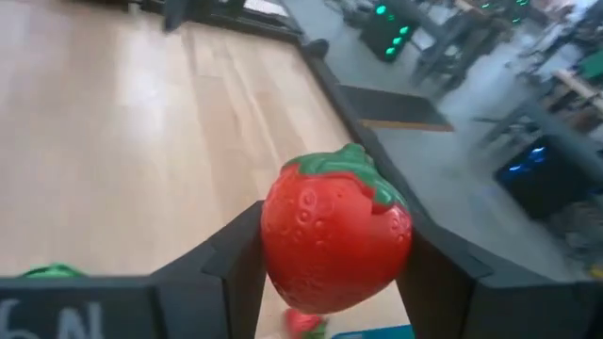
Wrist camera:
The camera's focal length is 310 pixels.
**Please report the distance between the lens and the red strawberry located at (334, 238). In mm, please. Number only.**
76

**Is point (287, 144) or point (177, 247) the nearer one?**
point (177, 247)

**Compute the depth difference, point (467, 19) minus point (481, 185). In mm, please. Number only.**
443

**What distance is point (224, 218) from the camera at? In mm, please. Number only.**
324

**Does point (506, 102) lie beyond 3000 mm of the camera? Yes or no?**
Yes.

